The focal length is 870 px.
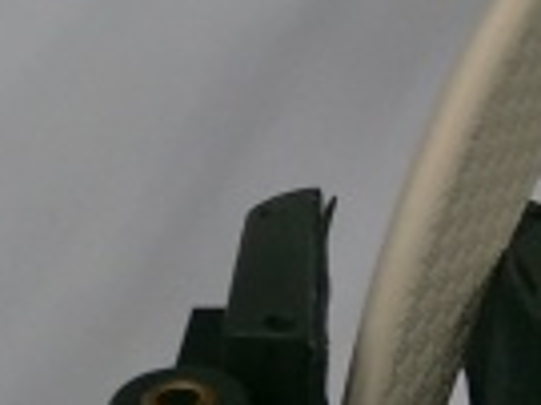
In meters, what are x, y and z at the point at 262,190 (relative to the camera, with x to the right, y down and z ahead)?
(-0.002, -0.003, 0.242)

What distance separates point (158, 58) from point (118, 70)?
0.042 ft

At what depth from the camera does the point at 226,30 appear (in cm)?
27.6

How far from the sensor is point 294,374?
7.9cm

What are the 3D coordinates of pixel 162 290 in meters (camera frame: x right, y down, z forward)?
(-0.028, 0.023, 0.227)

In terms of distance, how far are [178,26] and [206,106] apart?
0.116 feet

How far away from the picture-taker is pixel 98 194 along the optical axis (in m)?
0.25

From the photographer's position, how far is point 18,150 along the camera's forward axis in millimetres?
258

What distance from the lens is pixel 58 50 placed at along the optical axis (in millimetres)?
278

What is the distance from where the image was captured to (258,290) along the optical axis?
8.8cm

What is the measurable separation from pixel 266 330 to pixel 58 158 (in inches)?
7.31

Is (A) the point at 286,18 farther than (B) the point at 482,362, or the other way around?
(A) the point at 286,18

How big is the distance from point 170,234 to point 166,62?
0.06m

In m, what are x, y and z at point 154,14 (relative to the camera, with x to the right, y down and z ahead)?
(-0.037, -0.061, 0.283)

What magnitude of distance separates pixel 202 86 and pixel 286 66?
0.086 ft

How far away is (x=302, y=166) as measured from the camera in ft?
0.80

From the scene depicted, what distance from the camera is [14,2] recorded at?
0.958 feet

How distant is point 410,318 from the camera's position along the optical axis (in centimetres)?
8.3

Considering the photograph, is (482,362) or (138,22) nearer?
(482,362)

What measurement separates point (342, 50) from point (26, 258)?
0.11m
